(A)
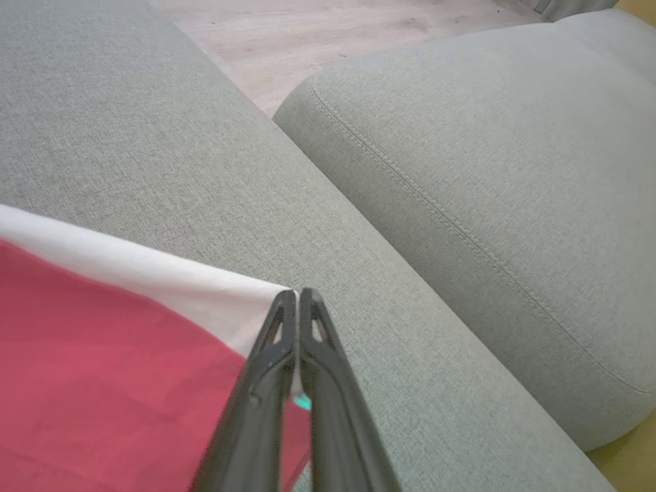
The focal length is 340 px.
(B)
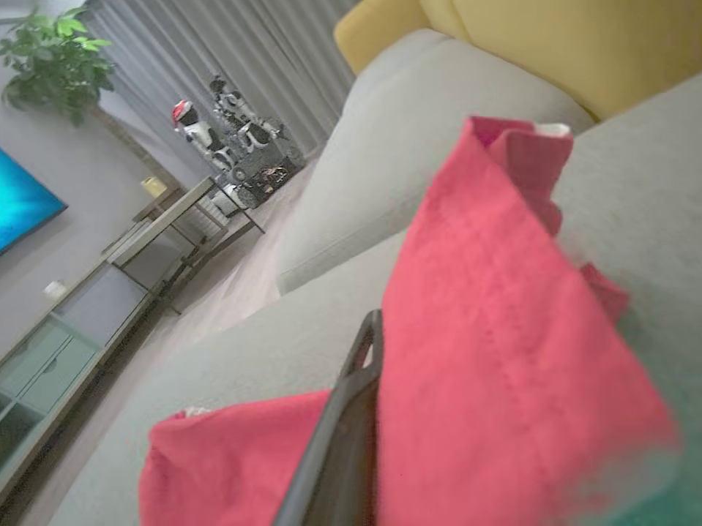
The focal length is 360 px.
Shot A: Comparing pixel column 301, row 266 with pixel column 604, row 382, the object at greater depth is pixel column 604, row 382.
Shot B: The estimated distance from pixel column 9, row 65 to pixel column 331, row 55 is 2.408 m.
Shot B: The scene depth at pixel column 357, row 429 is 0.067 m.
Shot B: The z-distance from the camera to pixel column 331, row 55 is 3.391 m.
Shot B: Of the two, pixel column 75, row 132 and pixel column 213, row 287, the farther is pixel column 75, row 132.
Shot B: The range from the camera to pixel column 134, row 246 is 2.083 m.
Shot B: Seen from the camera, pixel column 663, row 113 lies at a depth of 0.247 m.
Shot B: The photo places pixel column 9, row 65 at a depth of 2.813 m.
